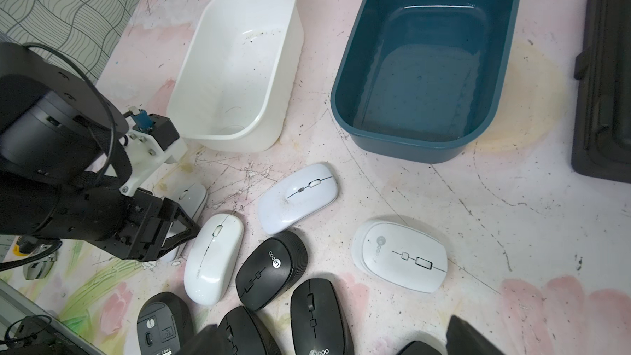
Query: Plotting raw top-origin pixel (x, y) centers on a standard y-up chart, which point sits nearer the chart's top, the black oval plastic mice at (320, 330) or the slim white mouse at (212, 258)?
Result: the black oval plastic mice
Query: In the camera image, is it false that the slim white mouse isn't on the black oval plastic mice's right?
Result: no
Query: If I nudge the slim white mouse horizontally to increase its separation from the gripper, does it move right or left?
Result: left
